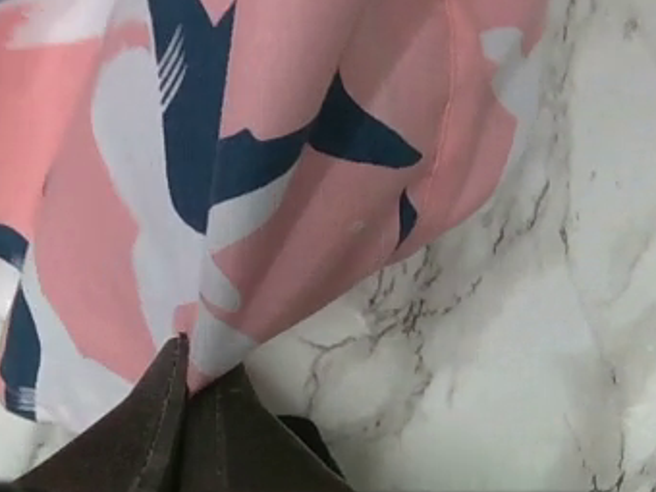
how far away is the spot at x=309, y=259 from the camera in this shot 12.8 centimeters.
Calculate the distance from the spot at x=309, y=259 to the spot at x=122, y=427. 4.6 centimeters.
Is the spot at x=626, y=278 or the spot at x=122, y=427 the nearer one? The spot at x=122, y=427.
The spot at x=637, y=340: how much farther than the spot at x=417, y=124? 12.4 centimeters.
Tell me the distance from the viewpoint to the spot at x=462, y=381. 28.2 centimeters.
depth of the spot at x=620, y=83 24.6 centimeters.
